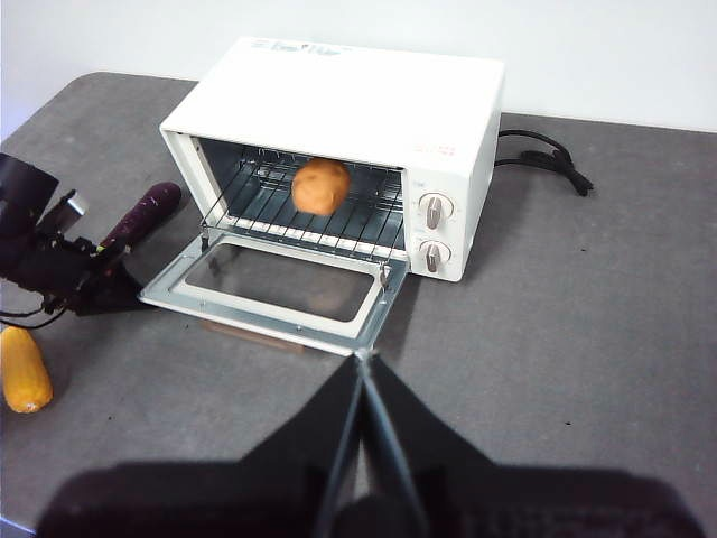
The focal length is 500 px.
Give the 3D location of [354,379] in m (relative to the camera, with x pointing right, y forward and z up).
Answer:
(-0.003, 0.111, -0.025)

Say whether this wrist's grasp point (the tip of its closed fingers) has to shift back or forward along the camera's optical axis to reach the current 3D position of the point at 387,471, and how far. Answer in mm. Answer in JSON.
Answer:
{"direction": "back", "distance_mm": 42}

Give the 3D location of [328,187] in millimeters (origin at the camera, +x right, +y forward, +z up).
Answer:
(-45, 584, 93)

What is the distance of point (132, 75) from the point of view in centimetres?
107.1

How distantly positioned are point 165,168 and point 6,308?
32.0 centimetres

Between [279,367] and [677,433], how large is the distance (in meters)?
0.44

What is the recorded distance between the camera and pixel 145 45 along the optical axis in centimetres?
100.1

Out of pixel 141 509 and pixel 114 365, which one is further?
pixel 114 365

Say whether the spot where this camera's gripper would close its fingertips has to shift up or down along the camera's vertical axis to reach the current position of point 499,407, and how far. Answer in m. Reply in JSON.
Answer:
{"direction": "down", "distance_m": 0.127}

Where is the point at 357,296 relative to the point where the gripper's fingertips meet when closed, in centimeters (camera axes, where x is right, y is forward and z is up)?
(-1.3, 53.1, -1.2)

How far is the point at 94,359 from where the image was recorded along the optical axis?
0.64 metres

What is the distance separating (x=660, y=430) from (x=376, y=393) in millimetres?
535

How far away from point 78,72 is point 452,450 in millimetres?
1296

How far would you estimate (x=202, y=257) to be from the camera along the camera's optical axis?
693 mm

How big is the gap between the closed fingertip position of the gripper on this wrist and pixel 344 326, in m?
0.46

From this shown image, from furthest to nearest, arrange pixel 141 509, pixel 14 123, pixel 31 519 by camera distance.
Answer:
pixel 14 123, pixel 31 519, pixel 141 509

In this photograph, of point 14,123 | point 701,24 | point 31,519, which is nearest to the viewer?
point 31,519

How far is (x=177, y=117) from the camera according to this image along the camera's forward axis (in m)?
0.59

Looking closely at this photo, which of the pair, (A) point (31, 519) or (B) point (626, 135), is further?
(B) point (626, 135)

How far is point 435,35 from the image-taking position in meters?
0.81

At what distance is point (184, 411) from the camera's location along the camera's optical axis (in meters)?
0.58

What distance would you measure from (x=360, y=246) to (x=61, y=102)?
779mm

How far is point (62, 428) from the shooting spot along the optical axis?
58.1 cm

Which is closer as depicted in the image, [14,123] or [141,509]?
[141,509]

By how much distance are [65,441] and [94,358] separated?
10.5 centimetres

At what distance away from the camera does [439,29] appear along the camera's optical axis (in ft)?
2.63

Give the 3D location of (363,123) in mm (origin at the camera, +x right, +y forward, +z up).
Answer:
(-4, 555, 158)
